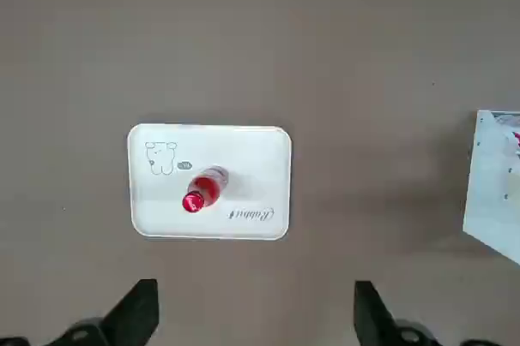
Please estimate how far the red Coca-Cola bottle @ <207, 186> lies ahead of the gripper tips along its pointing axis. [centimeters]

approx. 35.0cm

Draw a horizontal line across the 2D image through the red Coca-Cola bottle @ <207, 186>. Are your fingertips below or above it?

below

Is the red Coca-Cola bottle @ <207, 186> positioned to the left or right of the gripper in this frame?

left

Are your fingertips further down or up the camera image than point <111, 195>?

down

